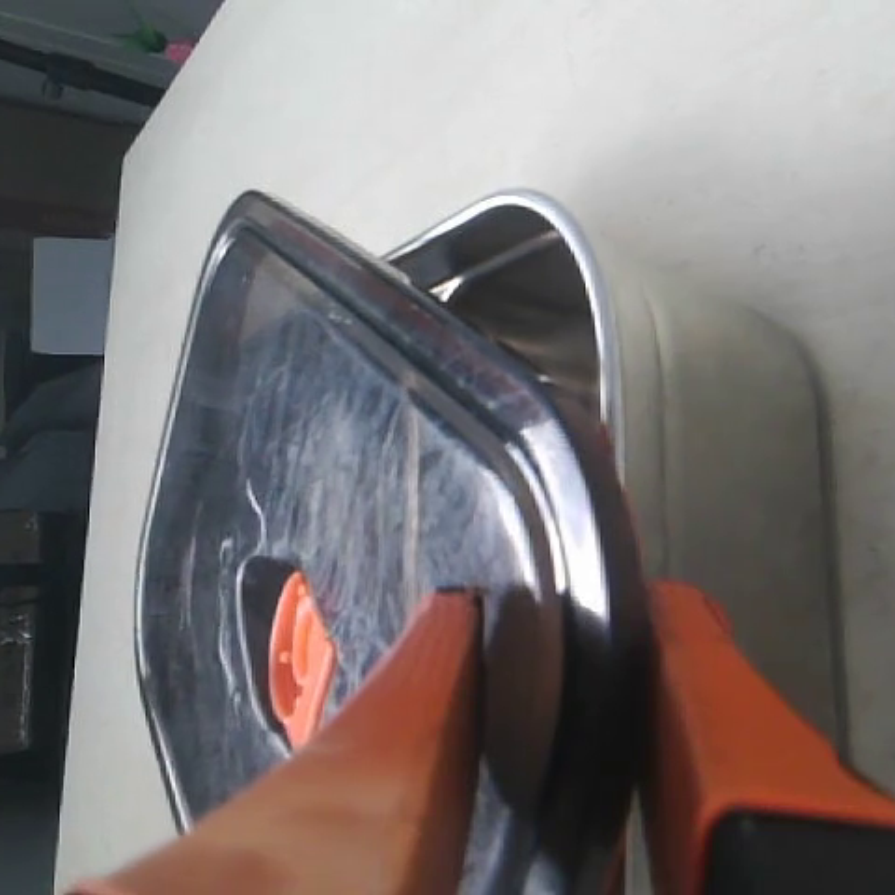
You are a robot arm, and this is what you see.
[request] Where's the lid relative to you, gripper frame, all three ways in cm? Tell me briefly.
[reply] About 3.3 cm left, 0.9 cm up and 4.1 cm forward.
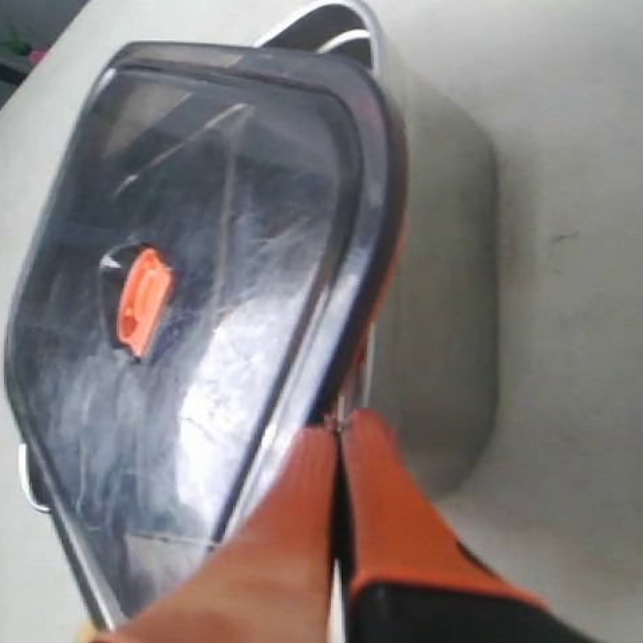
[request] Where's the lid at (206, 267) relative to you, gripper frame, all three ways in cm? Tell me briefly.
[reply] About 3.3 cm left, 2.1 cm up and 5.5 cm forward.
